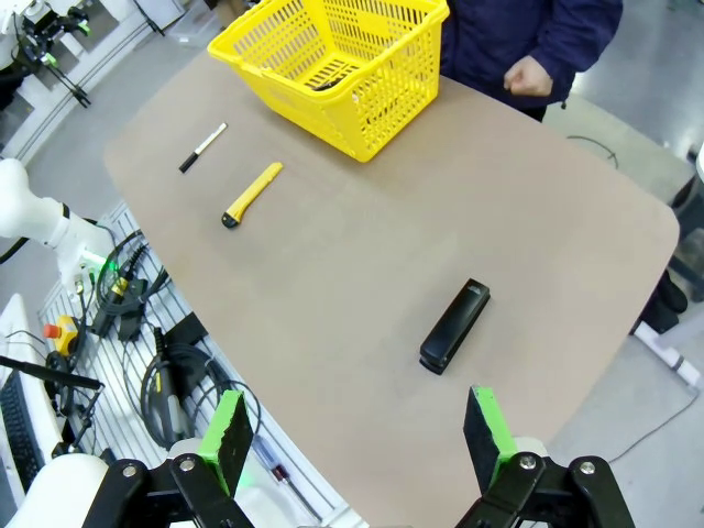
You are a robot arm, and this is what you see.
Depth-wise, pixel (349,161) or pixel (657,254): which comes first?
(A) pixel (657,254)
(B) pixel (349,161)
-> A
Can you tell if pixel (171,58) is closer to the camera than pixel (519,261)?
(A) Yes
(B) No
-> B
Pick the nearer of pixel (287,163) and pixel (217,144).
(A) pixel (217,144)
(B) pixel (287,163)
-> B
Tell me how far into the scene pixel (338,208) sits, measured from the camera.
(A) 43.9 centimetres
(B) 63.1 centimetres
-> B
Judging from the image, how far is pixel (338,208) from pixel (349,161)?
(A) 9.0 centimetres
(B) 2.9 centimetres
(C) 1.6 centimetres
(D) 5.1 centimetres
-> A
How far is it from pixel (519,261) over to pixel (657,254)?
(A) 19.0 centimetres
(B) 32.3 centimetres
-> A
